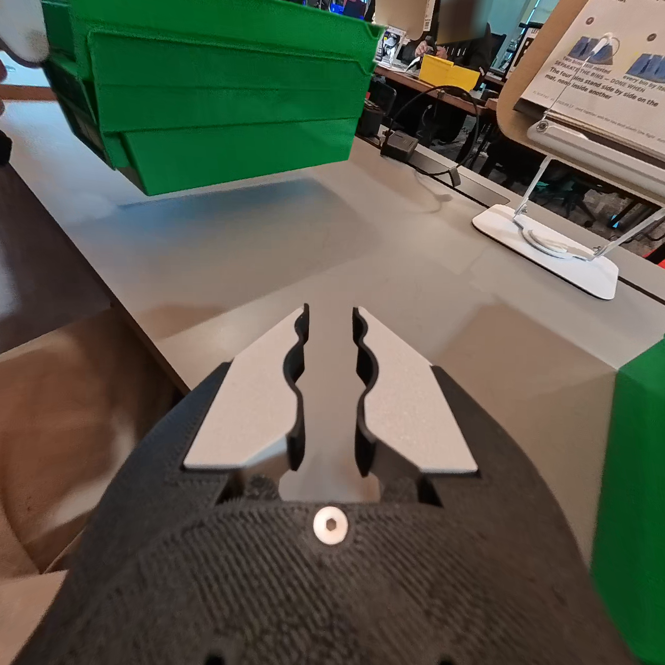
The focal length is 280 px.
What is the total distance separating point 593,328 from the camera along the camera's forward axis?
33.8cm

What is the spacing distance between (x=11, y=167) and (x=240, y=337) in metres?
0.32

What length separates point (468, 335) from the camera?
0.28 metres

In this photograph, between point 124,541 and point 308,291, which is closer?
point 124,541

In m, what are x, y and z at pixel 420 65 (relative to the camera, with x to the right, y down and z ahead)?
(0.550, -1.659, 1.734)

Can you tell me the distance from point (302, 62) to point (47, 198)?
273mm

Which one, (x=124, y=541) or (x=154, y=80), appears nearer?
(x=124, y=541)

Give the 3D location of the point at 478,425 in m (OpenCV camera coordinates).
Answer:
(0.038, 0.024, 0.073)

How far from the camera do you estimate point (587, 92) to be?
31.6cm

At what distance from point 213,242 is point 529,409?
32.9cm

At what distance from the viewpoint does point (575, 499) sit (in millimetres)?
193

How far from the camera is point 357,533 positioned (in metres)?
0.05

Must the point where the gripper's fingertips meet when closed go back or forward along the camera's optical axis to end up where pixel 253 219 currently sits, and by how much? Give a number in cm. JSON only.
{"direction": "forward", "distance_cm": 17.2}

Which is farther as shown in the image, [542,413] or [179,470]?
[542,413]

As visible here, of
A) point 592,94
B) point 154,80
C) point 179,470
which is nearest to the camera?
point 179,470

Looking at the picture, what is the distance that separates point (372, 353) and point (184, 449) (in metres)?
0.06

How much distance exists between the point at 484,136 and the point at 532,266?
2.50 meters

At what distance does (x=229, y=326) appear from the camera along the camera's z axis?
0.22 metres

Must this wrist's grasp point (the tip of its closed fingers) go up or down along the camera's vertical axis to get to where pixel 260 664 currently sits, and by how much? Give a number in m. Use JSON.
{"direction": "down", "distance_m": 0.058}

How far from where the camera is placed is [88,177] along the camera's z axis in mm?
303

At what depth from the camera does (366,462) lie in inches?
3.04

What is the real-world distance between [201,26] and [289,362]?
25.2 cm

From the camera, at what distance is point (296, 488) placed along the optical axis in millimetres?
160

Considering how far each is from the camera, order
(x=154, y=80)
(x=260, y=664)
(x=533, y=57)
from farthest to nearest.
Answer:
(x=533, y=57) > (x=154, y=80) > (x=260, y=664)

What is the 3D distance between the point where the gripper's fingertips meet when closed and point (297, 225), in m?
0.22

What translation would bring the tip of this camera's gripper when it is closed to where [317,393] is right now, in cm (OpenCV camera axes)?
(-1.1, 5.8, 4.8)

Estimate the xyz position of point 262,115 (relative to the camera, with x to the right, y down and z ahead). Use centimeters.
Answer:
(-6.6, -20.4, 26.3)
